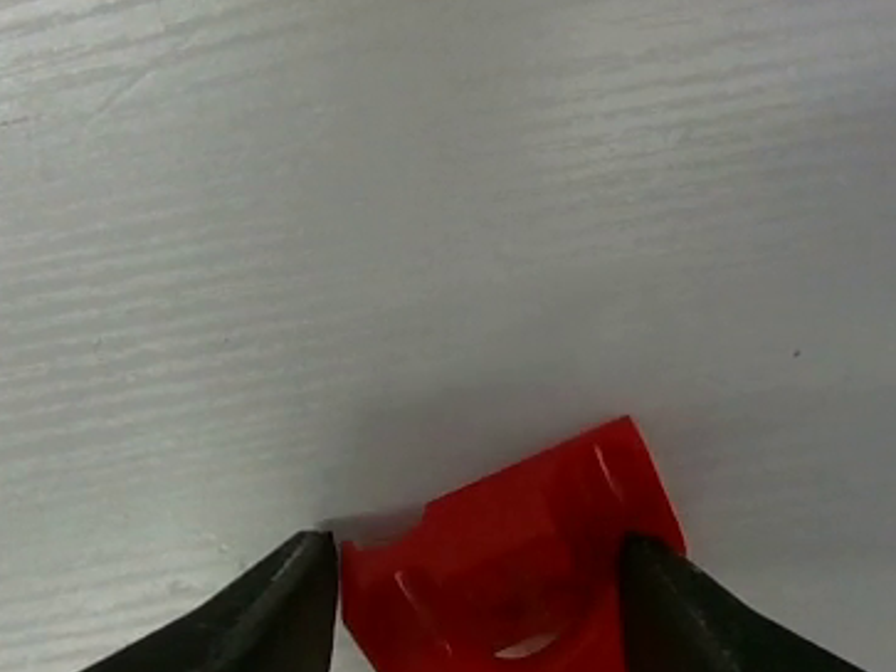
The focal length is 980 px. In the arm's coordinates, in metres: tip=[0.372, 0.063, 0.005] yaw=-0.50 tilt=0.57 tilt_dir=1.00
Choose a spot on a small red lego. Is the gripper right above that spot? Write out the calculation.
Small red lego: pixel (509, 606)
Spot straight below the gripper: (473, 554)
Gap right in the picture ≈ 0.005 m
Gap up in the picture ≈ -0.005 m
Picture right, in the arm's axes = (cos(yaw), sin(yaw)) = (cos(-0.50), sin(-0.50)) = (0.878, -0.479)
Picture up, in the arm's axes = (-sin(yaw), cos(yaw)) = (0.479, 0.878)
Move = gap right * picture right + gap up * picture up = 0.005 * (0.878, -0.479) + (-0.005) * (0.479, 0.878) = (0.002, -0.007) m
Target = tip + move = (0.372, 0.063) + (0.002, -0.007) = (0.374, 0.056) m
Length of the move = sqrt(0.002^2 + (-0.007)^2) = 0.007 m
Lined up (within 0.02 m)? 0.007 < 0.02, so yes
